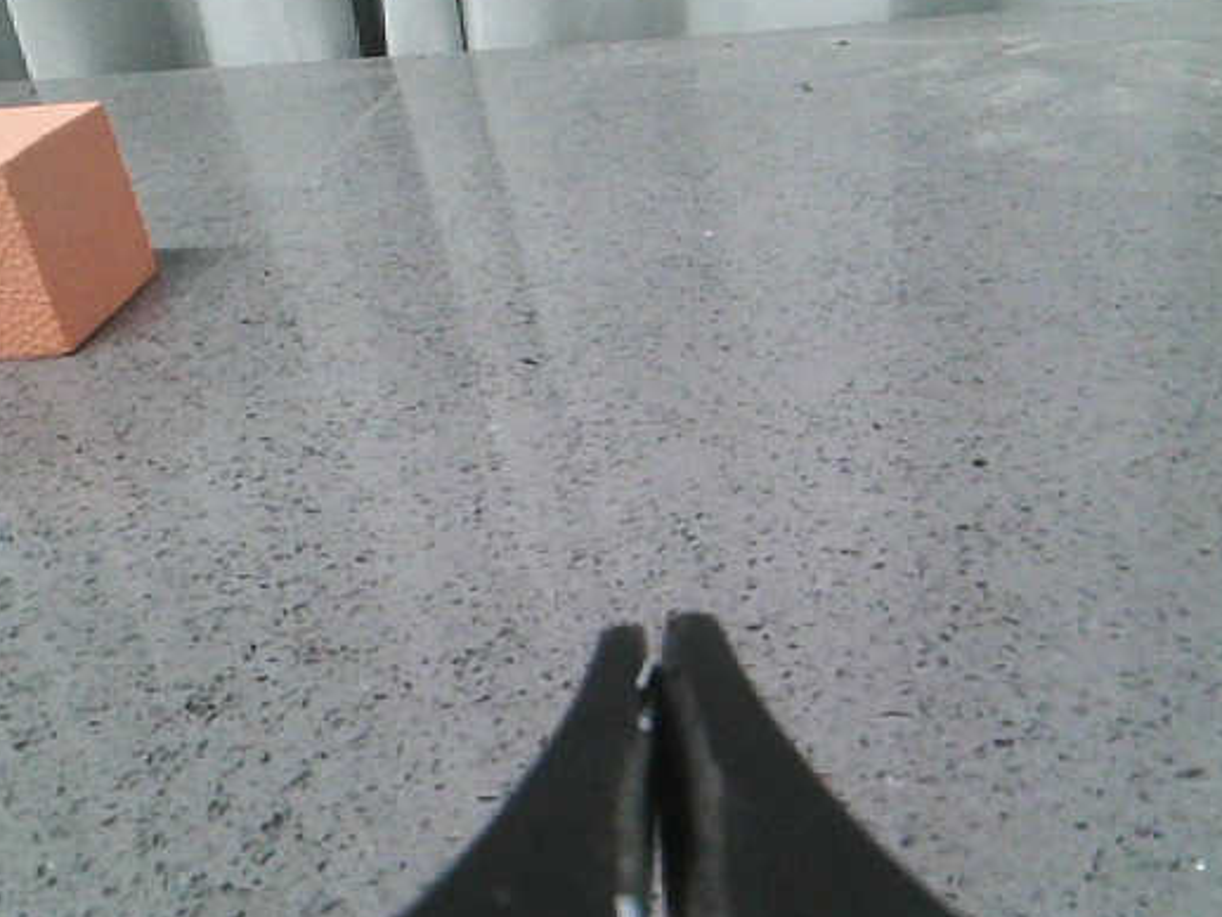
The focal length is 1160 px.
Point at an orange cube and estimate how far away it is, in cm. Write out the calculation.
Pixel: (29, 246)
Edges: (20, 106), (33, 356)
Size in pixels = √((33 − 20)² + (356 − 106)²) = 250 px
Physical size ≈ 7.9 cm
Depth = focal length × physical size ÷ size in pixels = 1160 × 7.9 ÷ 250 = 36.7 cm
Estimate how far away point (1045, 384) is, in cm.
29.0
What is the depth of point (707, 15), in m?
0.643
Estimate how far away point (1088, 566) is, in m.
0.230
